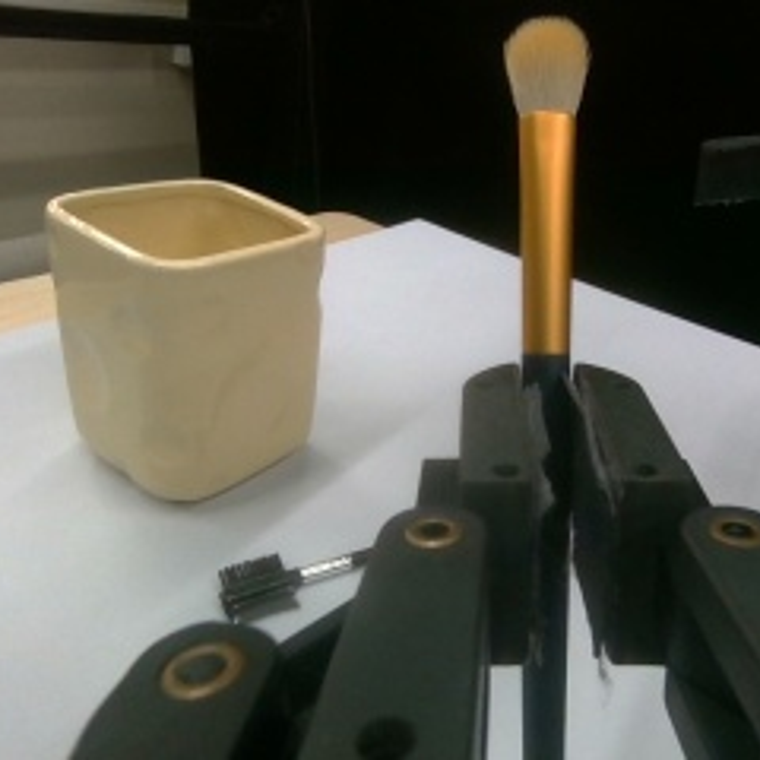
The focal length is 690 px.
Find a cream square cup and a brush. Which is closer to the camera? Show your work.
Cream square cup: at (213, 308), depth ≈ 24.2 cm
Brush: at (549, 45), depth ≈ 8.5 cm
Depths: 8.5 < 24.2
Answer: brush
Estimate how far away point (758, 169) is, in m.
0.26
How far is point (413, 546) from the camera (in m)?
0.07
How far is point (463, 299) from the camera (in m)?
0.52
